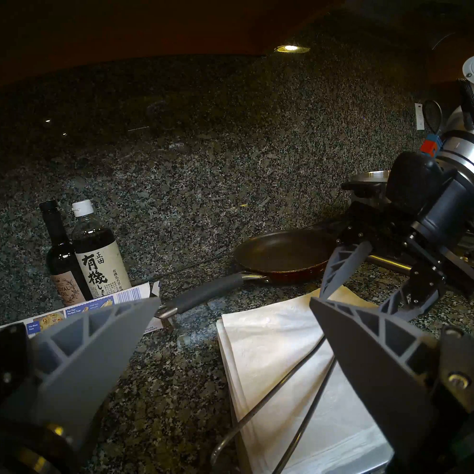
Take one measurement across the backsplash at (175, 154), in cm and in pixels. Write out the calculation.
True size ~ 44.6 cm
Edges: (146, 58), (208, 257)
Size in pixels = sqrt((208 - 146)**2 + (257 - 58)**2) = 208 px
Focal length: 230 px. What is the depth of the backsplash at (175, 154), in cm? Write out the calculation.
Depth = focal length * true size / size in pixels = 230 * 44.6 / 208 = 49.3 cm
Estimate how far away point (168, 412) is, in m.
0.21
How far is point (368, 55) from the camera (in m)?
0.64
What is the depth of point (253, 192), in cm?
57.5
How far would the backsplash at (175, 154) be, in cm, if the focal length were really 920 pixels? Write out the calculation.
Depth = focal length * true size / size in pixels = 920 * 44.6 / 208 = 197.3 cm
